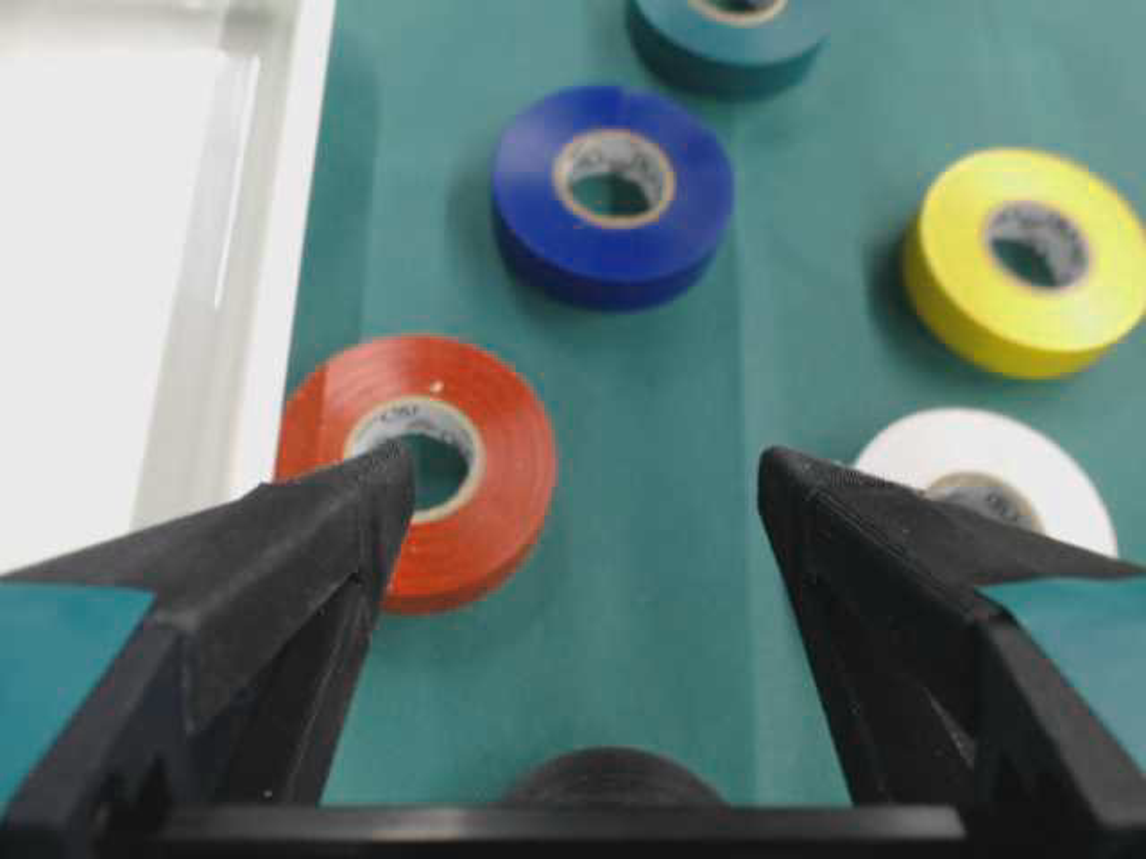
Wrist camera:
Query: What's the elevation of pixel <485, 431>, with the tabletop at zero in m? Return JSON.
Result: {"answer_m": 0.019}
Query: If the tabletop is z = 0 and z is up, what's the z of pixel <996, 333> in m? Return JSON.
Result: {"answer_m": 0.017}
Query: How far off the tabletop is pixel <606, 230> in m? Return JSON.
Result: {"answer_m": 0.018}
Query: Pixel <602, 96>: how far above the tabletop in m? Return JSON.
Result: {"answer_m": 0.019}
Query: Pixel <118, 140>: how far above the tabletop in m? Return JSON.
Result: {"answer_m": 0.000}
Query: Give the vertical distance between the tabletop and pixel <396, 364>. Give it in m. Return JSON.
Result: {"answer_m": 0.019}
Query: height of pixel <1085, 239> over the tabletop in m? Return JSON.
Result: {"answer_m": 0.018}
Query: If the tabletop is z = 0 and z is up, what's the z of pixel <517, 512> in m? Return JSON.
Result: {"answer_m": 0.020}
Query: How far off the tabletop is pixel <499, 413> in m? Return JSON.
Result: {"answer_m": 0.019}
